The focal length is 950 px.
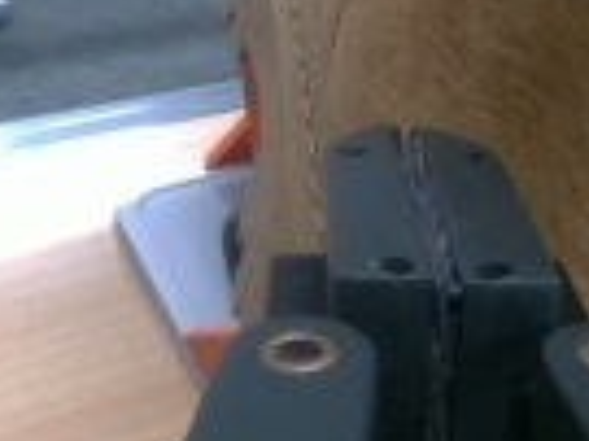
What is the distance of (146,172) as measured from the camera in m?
0.437

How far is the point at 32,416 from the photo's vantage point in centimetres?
34.6

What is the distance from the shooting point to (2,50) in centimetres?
141.4

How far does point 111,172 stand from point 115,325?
8.4cm

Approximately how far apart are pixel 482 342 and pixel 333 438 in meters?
0.024

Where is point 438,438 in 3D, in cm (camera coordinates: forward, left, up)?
(9.0, -1.4, -2.1)

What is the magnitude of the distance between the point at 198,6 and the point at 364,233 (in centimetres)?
154.1

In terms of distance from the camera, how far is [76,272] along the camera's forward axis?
1.286 feet

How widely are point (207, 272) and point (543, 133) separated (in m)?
0.272

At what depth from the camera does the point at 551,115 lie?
13.2 cm

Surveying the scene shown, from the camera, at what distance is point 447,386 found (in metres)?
0.089

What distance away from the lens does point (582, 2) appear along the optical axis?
128 millimetres

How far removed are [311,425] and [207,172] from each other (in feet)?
1.226

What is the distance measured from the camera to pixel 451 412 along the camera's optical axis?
8.8 centimetres

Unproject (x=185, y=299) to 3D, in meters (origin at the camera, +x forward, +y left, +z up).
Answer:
(0.381, 0.043, -0.031)

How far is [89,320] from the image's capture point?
1.241ft

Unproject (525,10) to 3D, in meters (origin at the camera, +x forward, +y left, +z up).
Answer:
(0.133, -0.033, 0.030)

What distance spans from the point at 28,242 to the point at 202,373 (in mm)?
100
